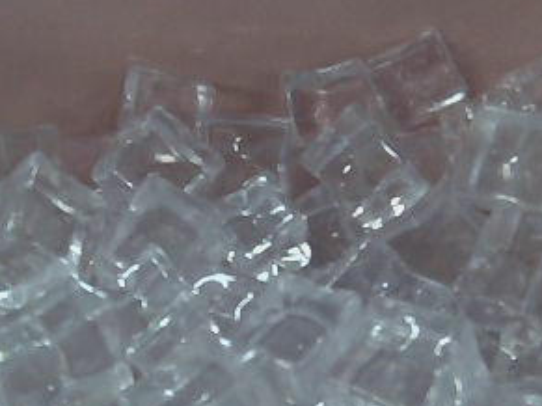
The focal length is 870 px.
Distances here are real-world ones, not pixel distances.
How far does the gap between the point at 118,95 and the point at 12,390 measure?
0.11 metres

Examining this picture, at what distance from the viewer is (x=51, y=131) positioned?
0.22 meters

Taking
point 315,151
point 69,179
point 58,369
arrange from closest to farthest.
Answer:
point 58,369 → point 69,179 → point 315,151

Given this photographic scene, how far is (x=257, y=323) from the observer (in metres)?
0.17

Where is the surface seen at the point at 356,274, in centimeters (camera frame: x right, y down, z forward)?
(2.0, 1.6, 19.8)

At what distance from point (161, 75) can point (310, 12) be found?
0.144 feet

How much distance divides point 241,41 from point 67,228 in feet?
0.28

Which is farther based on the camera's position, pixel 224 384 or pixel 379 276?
pixel 379 276

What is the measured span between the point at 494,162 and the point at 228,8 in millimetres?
85

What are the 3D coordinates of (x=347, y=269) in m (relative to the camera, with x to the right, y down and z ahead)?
(0.018, 0.015, 0.199)

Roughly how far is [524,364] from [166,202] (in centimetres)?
8.4

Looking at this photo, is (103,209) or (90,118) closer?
(103,209)

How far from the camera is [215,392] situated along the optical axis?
6.16 inches

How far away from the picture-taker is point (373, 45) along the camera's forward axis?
0.803 ft

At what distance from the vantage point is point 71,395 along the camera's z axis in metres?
0.15

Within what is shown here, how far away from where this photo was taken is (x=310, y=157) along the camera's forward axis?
0.755ft

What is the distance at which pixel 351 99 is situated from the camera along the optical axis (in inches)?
9.36

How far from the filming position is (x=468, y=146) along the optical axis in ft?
0.69

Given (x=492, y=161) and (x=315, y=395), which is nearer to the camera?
(x=315, y=395)

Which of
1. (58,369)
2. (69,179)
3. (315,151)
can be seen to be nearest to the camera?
(58,369)

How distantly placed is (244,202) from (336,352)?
0.05m

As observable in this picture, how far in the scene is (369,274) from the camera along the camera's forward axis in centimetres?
19.8

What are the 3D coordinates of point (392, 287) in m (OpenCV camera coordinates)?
(0.028, 0.020, 0.199)
